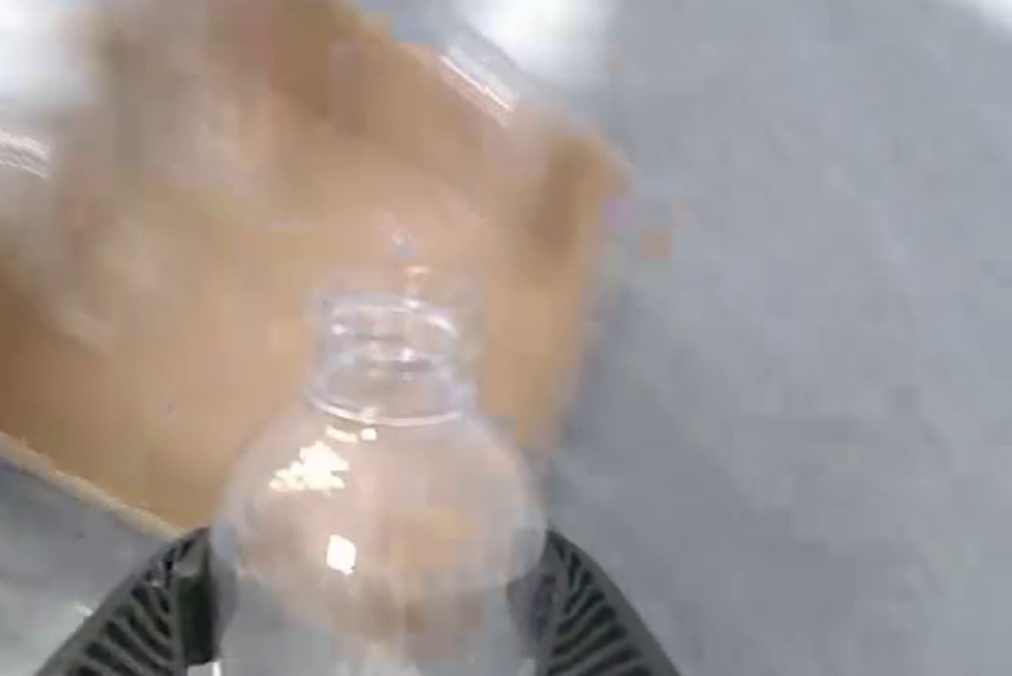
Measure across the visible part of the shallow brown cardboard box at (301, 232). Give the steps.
True span ~ 19.4 cm
Edge pixels: (139, 521), (406, 46)
Span in the image = sqrt((406 - 139)**2 + (521 - 46)**2) = 545 px
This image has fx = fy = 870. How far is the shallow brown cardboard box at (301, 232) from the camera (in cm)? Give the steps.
Distance = focal length * true span / span in the image = 870 * 19.4 / 545 = 31.0 cm
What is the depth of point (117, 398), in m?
0.282
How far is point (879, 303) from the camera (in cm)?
35.4
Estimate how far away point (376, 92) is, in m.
0.327
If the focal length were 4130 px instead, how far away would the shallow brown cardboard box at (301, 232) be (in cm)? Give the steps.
Distance = focal length * true span / span in the image = 4130 * 19.4 / 545 = 147.0 cm
